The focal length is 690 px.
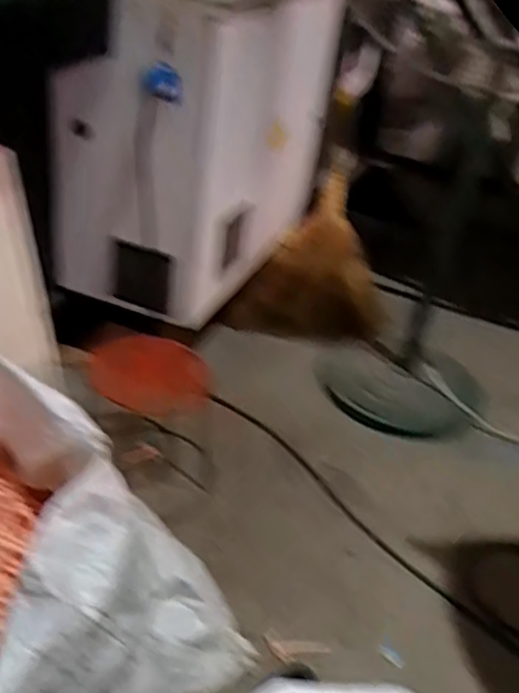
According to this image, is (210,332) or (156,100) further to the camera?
(210,332)

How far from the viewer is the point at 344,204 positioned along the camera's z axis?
2.045 metres

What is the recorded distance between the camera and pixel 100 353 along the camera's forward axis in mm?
1413

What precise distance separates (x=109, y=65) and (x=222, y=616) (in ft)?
3.230

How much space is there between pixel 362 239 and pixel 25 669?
1.694 meters

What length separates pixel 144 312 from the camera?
4.959ft

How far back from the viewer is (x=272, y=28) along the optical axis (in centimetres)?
135.9

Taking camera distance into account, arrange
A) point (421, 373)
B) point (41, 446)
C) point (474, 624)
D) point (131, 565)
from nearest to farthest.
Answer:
1. point (131, 565)
2. point (41, 446)
3. point (474, 624)
4. point (421, 373)

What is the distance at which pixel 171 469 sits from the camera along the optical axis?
1329mm

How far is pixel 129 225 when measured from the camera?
1.426 metres

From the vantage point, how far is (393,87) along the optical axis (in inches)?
87.60

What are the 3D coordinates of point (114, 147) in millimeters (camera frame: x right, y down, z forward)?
(-290, -395, 1381)

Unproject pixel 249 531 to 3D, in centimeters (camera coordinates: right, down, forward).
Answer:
(-2.0, 36.3, 133.6)

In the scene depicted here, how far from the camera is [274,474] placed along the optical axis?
1.314m

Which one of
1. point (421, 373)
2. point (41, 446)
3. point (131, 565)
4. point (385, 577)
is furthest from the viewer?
point (421, 373)

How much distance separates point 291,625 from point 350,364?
2.027ft

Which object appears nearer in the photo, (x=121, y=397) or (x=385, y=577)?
(x=385, y=577)

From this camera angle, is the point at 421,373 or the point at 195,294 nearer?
the point at 195,294

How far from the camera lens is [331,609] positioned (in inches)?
51.56

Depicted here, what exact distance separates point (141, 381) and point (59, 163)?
0.466 m

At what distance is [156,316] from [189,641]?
0.704 m

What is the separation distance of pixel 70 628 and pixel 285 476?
664 millimetres

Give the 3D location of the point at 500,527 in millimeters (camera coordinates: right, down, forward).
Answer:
(520, 390, 1489)
